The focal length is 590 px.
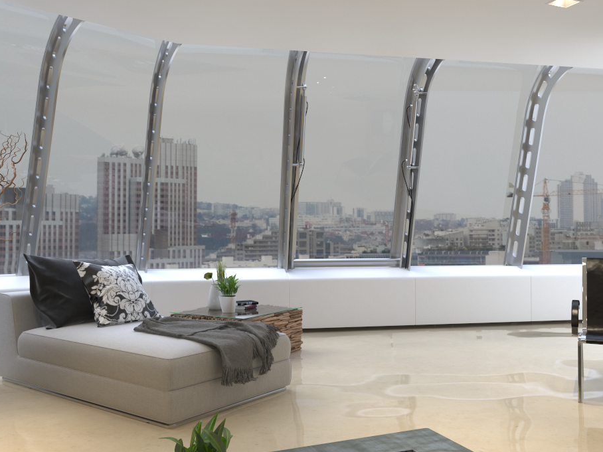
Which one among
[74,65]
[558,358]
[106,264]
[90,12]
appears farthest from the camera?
[74,65]

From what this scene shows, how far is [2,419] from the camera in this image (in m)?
3.70

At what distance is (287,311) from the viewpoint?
571cm

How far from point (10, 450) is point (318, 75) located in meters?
4.90

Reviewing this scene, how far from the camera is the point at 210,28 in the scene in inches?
197

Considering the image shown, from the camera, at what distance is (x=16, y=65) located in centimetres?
557

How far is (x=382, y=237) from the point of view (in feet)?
24.5

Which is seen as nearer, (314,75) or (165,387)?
(165,387)

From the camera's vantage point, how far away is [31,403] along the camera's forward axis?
4.03 metres

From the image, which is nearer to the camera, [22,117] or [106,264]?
[106,264]

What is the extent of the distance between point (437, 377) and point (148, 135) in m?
4.06

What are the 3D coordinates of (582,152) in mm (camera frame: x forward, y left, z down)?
(7639, -3674, -956)

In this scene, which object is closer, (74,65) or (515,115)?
(74,65)

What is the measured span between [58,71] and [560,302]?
6.37 meters

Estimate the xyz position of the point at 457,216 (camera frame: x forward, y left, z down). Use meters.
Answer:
(7.58, -2.01, -0.12)

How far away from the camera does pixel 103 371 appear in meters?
3.84

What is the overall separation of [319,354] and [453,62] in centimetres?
369

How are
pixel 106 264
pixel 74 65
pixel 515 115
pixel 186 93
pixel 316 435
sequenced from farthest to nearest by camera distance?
pixel 515 115
pixel 186 93
pixel 74 65
pixel 106 264
pixel 316 435

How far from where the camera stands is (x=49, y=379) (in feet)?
13.9

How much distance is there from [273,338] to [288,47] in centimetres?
280

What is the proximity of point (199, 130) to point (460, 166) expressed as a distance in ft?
10.7

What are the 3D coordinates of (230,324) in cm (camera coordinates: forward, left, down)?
(427, 51, 71)

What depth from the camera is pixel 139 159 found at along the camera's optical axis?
262 inches
